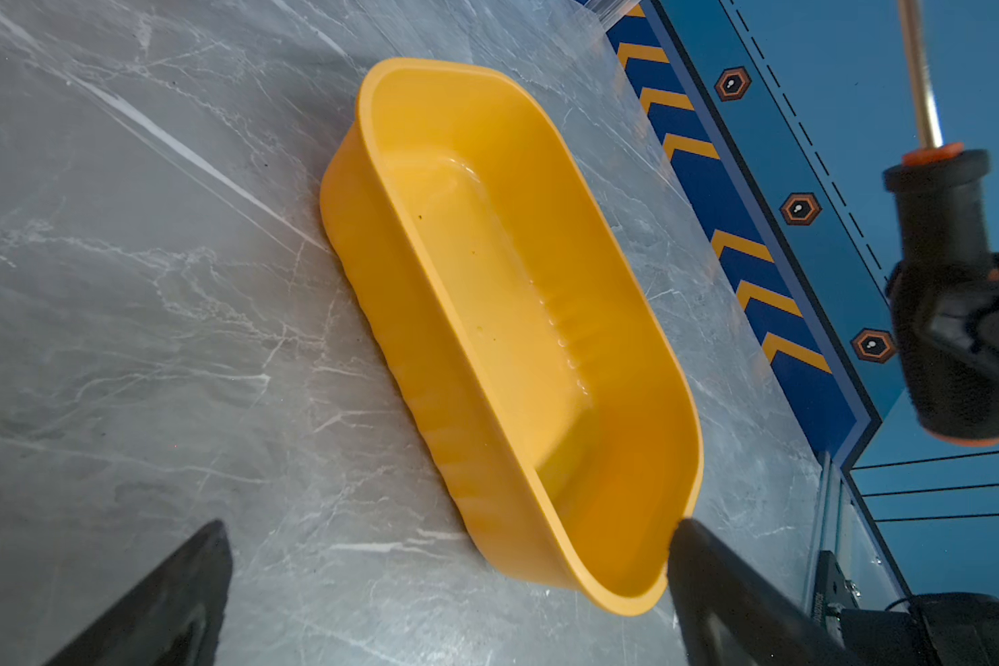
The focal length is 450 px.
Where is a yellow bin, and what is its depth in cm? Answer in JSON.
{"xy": [530, 358], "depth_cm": 29.2}
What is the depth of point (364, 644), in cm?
17.0
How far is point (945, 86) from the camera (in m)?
0.545
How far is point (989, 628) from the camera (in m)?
0.342
